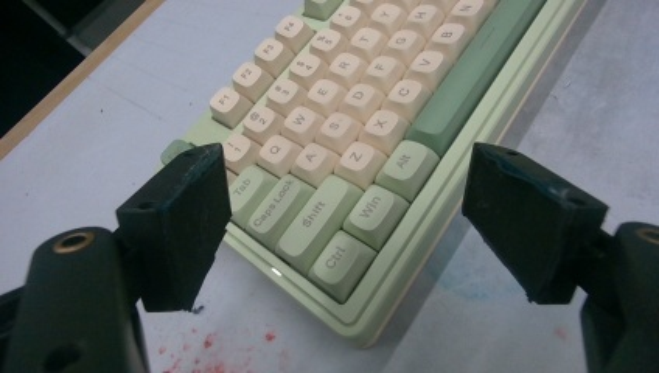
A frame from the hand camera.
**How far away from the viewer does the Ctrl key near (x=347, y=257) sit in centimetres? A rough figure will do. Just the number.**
12

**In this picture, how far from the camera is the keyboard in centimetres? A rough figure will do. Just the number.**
16

